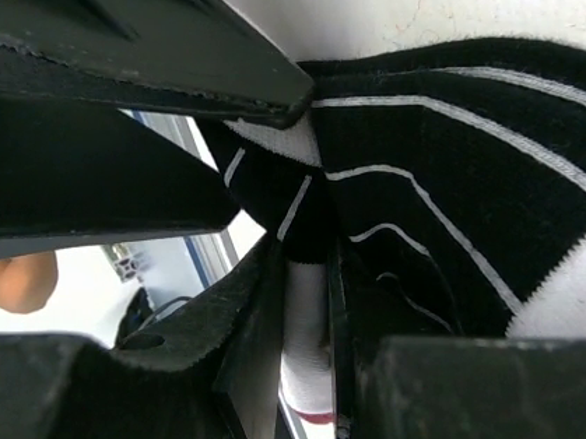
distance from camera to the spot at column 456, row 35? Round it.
Approximately 9cm.
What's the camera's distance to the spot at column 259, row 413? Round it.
Its depth is about 9cm.
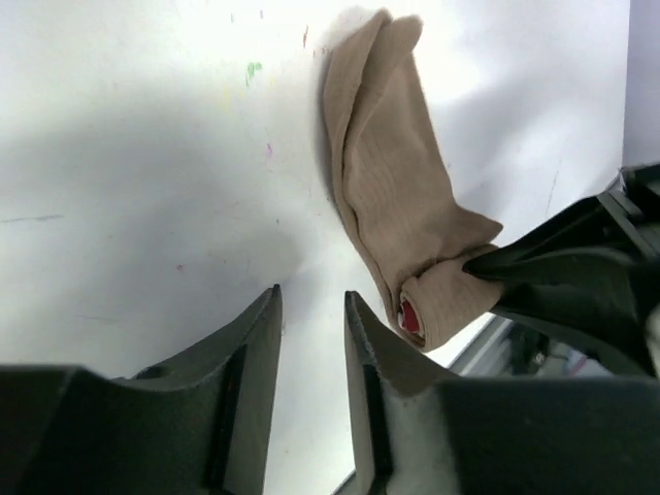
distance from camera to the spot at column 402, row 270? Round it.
Approximately 22cm.
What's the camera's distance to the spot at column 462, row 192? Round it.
Its depth is about 27cm.
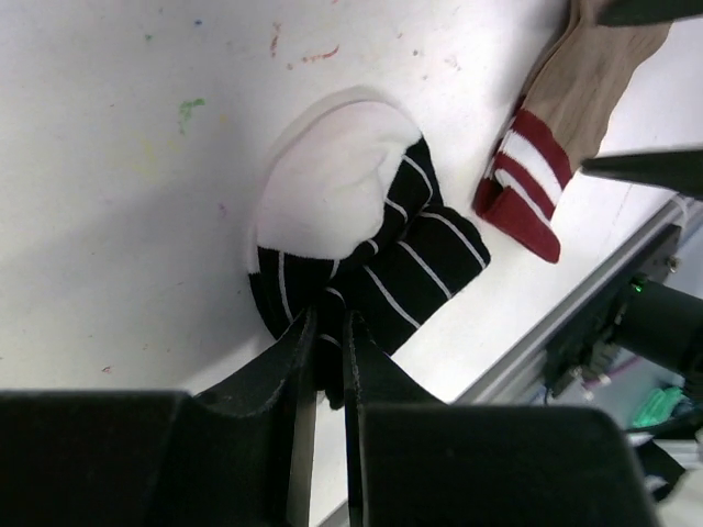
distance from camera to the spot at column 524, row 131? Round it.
Approximately 20cm.
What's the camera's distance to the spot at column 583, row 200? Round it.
Its depth is about 28cm.
